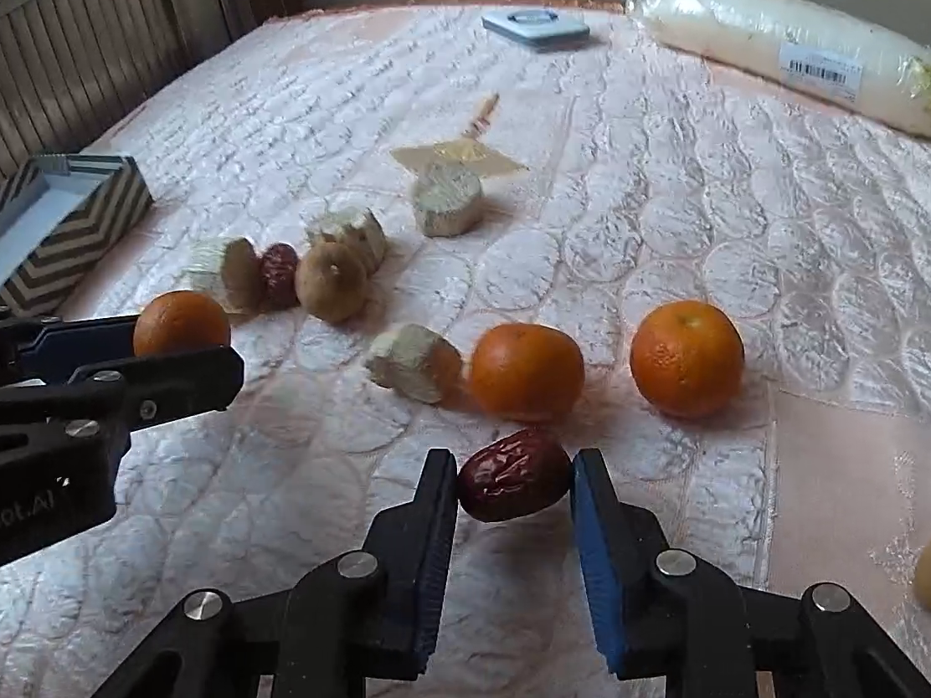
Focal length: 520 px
The orange located at (688,355) would vanish from the frame earliest under a pan in which direction, right or left?
[1] left [2] right
1
Which direction, right or left as seen by the camera, moves the pale sugarcane chunk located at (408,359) horizontally farther from the orange located at (688,355)?
[1] left [2] right
1
